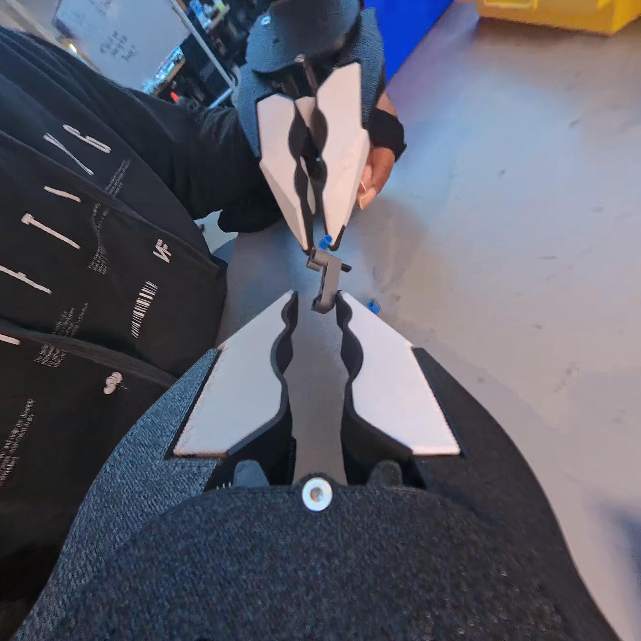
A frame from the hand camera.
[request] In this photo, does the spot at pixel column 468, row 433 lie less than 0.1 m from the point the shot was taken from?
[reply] Yes.
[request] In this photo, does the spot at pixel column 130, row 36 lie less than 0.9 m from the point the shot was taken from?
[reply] No.
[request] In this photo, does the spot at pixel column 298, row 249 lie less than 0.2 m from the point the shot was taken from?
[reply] No.
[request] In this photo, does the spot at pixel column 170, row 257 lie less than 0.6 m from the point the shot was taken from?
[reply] Yes.
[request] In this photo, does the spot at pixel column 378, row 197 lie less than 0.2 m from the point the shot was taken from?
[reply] No.
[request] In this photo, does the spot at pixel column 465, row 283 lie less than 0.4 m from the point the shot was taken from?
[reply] Yes.
